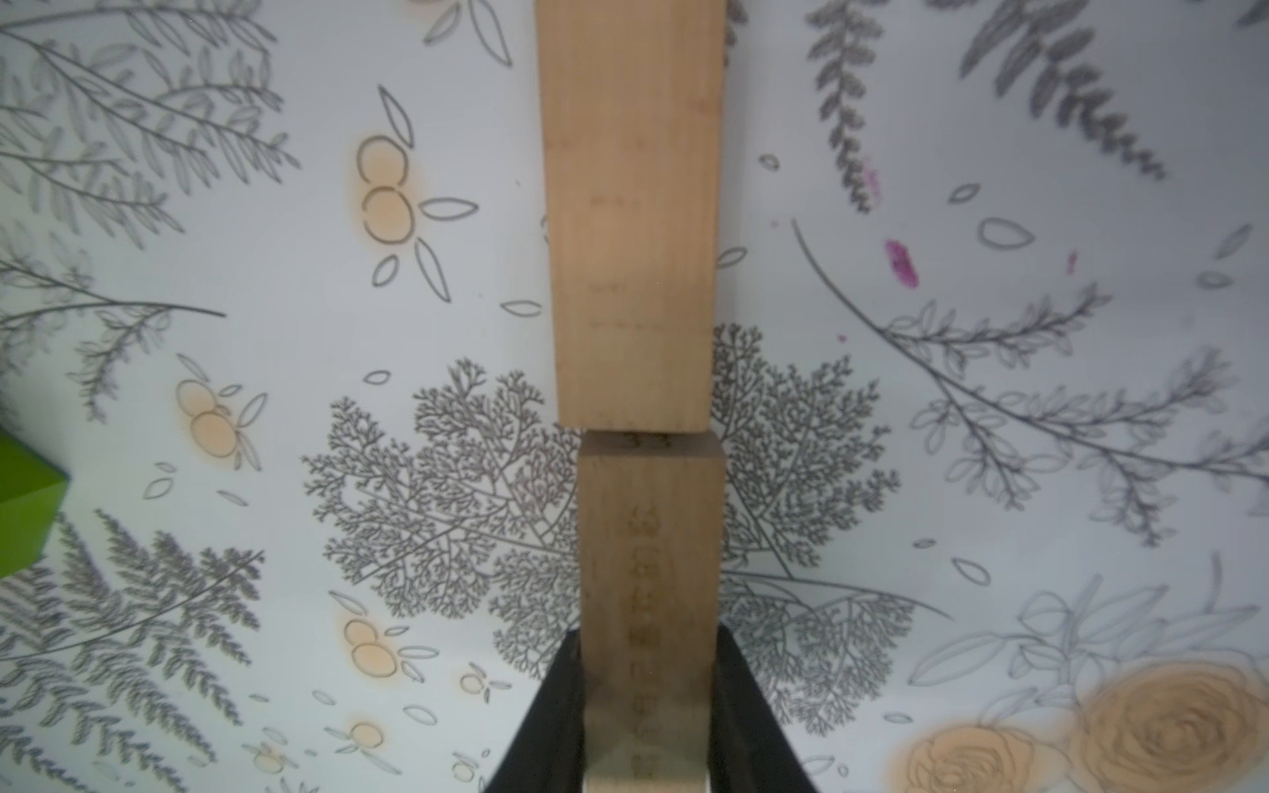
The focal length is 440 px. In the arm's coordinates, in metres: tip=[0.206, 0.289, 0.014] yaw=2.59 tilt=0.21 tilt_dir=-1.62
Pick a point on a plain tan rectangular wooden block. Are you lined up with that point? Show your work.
Plain tan rectangular wooden block: at (628, 56)
Where the gripper would land: (643, 652)
Error right in the picture ≈ -0.002 m
Error up in the picture ≈ 0.099 m
Picture right, in the arm's axes = (cos(yaw), sin(yaw)) = (cos(2.59), sin(2.59)) = (-0.852, 0.524)
Picture up, in the arm's axes = (-sin(yaw), cos(yaw)) = (-0.524, -0.852)
Move = error right × picture right + error up × picture up = -0.002 × (-0.852, 0.524) + 0.099 × (-0.524, -0.852) = (-0.050, -0.085) m
Goal = tip + move = (0.206, 0.289) + (-0.050, -0.085) = (0.156, 0.204) m
Distance to move = √((-0.050)² + (-0.085)²) = 0.099 m
Lined up (within 0.02 m)? 0.099 ≥ 0.02, so no
